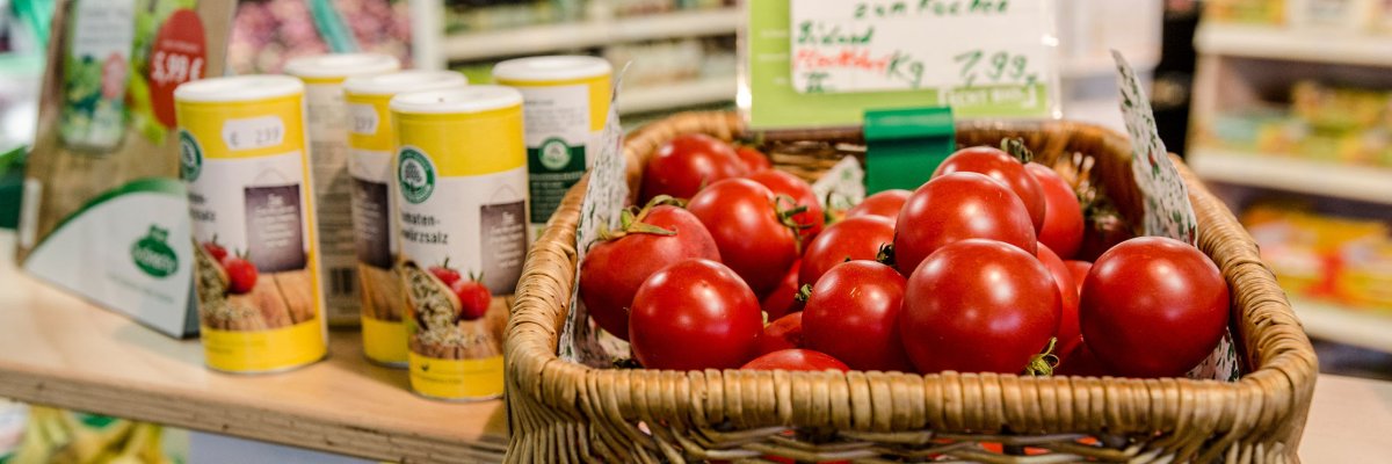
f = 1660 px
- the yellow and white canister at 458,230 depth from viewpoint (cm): 82
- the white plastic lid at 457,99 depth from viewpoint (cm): 83
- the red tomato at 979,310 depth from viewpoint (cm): 68
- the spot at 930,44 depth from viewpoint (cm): 100
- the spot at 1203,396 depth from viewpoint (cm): 61
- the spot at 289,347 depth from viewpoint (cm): 90
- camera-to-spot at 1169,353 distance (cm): 70
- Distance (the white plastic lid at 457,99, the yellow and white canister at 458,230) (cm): 7
